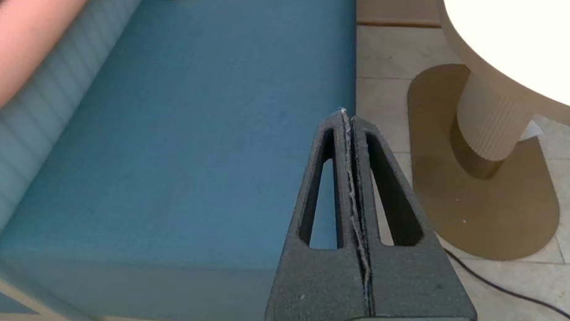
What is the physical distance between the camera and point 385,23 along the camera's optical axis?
1.532 meters

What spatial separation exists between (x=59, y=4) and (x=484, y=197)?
1021 millimetres

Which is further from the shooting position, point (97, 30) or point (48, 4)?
point (97, 30)

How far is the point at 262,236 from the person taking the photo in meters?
0.599

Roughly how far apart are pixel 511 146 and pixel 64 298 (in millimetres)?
1024

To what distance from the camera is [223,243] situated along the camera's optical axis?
23.54 inches

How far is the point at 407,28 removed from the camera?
1.476 meters

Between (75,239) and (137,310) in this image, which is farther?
(137,310)

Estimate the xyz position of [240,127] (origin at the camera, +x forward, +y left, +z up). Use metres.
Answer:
(0.717, 0.075, 0.058)

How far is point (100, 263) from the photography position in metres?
0.622

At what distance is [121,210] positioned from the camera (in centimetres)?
63.9

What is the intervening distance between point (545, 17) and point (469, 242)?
28.02 inches

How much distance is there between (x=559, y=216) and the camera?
39.93 inches

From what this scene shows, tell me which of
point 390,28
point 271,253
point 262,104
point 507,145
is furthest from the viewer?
point 390,28

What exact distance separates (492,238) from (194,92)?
0.782 meters

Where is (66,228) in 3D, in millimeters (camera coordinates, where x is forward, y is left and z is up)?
(630, 322, -100)

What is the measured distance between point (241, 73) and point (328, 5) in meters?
0.288

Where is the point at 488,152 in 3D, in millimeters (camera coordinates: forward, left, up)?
(993, -509, 21)

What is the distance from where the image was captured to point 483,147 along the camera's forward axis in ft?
3.237

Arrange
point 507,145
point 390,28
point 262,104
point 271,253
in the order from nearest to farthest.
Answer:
point 271,253 < point 262,104 < point 507,145 < point 390,28

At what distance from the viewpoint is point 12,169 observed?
658 millimetres

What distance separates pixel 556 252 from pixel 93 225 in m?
1.012

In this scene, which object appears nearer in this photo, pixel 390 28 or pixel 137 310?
pixel 137 310
